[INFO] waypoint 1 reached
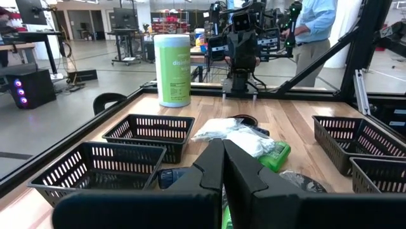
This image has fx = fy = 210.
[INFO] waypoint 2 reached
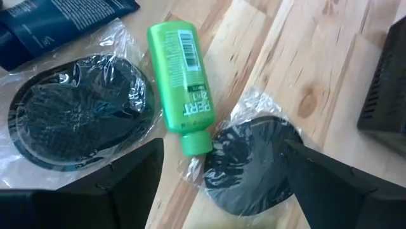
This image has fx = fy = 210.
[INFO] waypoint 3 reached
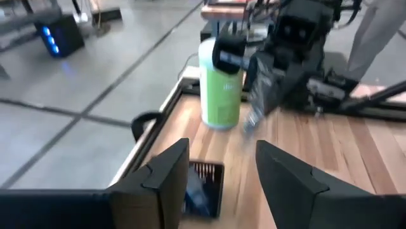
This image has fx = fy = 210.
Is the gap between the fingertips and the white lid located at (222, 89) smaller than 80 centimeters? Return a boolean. true
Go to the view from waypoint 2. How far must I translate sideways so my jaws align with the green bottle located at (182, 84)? left: 2.6 centimeters
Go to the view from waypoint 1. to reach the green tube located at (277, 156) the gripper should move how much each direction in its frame right: 12.3 centimeters, then down: 14.0 centimeters, then forward: 23.2 centimeters
